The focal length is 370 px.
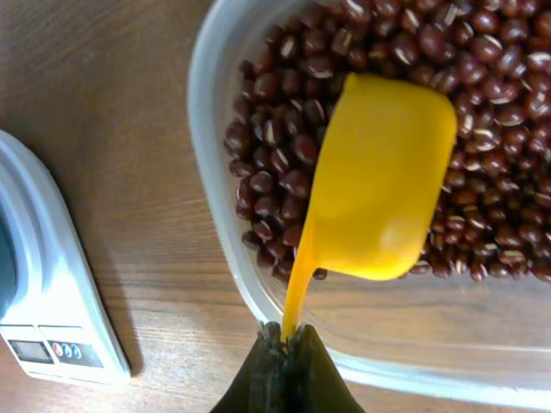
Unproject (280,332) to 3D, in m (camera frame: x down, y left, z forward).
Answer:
(0.030, -0.001, 0.088)

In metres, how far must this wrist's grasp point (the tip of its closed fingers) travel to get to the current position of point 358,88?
0.069

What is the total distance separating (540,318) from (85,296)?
0.917ft

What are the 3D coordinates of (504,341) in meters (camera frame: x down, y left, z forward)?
(0.057, -0.097, 0.152)

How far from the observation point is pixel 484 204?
106 millimetres

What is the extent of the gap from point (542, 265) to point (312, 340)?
0.068 m

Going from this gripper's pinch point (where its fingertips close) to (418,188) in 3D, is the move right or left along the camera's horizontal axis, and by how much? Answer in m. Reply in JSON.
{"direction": "right", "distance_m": 0.031}

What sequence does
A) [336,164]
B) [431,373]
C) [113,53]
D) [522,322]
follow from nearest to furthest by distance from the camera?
[336,164]
[522,322]
[431,373]
[113,53]

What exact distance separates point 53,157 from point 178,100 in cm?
13.6

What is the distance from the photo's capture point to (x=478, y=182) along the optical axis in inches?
4.15

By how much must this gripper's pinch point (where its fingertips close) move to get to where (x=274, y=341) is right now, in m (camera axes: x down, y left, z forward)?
(-0.005, 0.005, -0.013)

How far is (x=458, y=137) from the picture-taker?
0.103 m

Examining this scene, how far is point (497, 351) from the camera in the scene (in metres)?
0.154

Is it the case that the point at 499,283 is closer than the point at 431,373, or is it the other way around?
the point at 499,283

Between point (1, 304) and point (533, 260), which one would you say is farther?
point (1, 304)

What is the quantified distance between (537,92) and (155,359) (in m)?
0.287

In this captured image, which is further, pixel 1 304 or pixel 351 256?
pixel 1 304

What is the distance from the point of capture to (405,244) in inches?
3.67

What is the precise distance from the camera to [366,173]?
0.093 metres

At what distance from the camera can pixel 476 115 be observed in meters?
0.098

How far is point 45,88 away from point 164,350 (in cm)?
20.5

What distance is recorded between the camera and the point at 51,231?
267mm

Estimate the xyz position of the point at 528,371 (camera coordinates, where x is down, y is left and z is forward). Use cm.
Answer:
(6.9, -10.6, 15.0)

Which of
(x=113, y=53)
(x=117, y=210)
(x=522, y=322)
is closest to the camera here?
(x=522, y=322)

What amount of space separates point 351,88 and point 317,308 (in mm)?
130

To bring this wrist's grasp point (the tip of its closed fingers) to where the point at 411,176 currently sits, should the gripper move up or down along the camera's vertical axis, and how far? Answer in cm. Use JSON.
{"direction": "up", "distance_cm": 4.2}

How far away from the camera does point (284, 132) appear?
11.1 centimetres
